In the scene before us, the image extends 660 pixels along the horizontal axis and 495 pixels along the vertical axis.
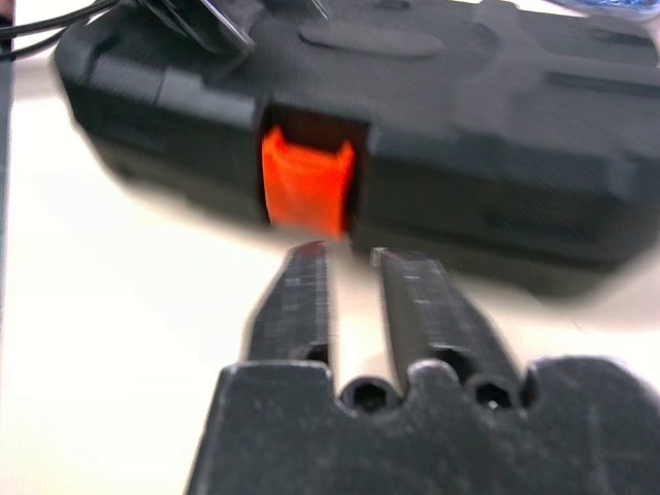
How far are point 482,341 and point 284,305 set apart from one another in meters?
0.034

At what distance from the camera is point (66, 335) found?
137 mm

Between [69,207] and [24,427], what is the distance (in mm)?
95

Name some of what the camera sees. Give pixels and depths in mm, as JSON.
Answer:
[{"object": "latch", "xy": [306, 190], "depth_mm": 137}]

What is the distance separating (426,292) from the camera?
0.077m

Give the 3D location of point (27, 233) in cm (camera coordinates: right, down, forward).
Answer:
(-12.4, -0.5, 16.7)

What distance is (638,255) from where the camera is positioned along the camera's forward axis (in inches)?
5.15

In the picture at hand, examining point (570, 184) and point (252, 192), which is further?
point (252, 192)

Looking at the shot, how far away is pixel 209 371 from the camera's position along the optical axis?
0.429 ft

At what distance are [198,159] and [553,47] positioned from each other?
14.4 centimetres

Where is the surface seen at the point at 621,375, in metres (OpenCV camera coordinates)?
(0.041, 0.018, 0.055)

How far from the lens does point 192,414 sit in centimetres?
12.2

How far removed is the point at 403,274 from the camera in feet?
0.275

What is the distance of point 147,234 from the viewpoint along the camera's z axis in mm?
168

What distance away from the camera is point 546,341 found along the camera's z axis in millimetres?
141

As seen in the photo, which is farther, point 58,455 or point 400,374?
point 58,455

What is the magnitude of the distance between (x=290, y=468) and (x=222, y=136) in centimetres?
11.5

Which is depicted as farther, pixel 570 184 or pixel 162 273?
pixel 162 273
